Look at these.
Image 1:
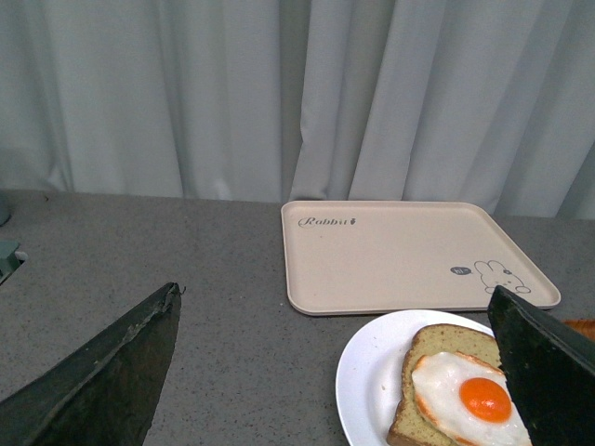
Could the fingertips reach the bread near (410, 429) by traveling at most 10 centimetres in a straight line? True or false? False.
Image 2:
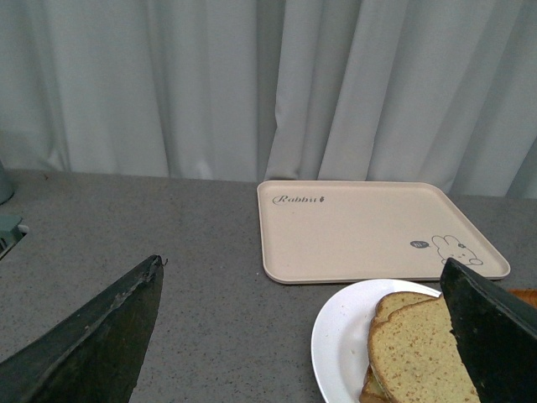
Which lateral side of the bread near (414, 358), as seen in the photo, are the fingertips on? Left.
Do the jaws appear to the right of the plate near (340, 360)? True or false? False.
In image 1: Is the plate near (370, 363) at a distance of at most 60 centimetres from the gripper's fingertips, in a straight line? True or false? True.
